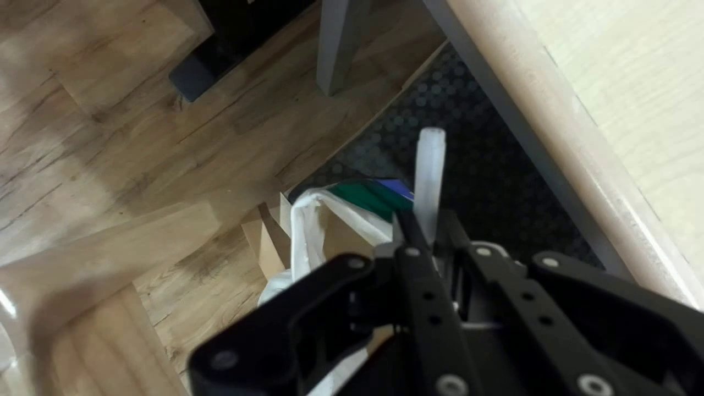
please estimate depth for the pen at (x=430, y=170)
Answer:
0.158 m
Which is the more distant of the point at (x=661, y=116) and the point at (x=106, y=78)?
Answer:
the point at (x=106, y=78)
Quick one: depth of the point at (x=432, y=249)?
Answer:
0.165 m
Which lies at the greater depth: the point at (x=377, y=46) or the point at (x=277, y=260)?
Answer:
the point at (x=377, y=46)
